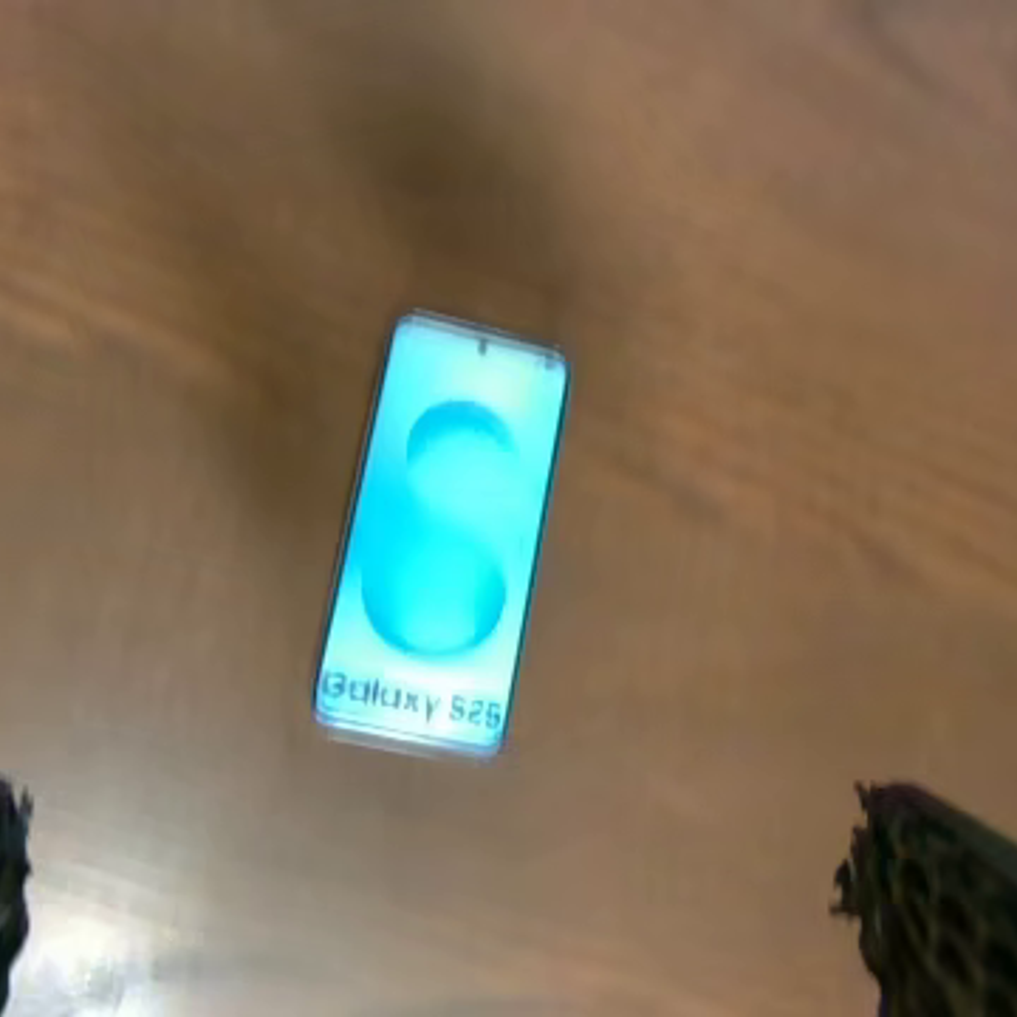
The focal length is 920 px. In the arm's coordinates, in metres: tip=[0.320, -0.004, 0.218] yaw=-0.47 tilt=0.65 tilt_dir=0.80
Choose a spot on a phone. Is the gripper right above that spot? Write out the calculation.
Phone: at (470, 405)
Where the gripper would land: (284, 707)
Offset right in the image ~ 0.061 m
Offset up in the image ~ 0.107 m
Image right, in the arm's axes = (cos(yaw), sin(yaw)) = (cos(-0.47), sin(-0.47)) = (0.892, -0.453)
Image up, in the arm's axes = (-sin(yaw), cos(yaw)) = (0.453, 0.892)
Move = offset right * image right + offset up * image up = 0.061 * (0.892, -0.453) + 0.107 * (0.453, 0.892) = (0.103, 0.068) m
Goal = tip + move = (0.320, -0.004) + (0.103, 0.068) = (0.423, 0.064) m
Length of the move = sqrt(0.103**2 + 0.068**2) = 0.123 m
Lined up (within 0.02 m)? 0.123 >= 0.02, so no
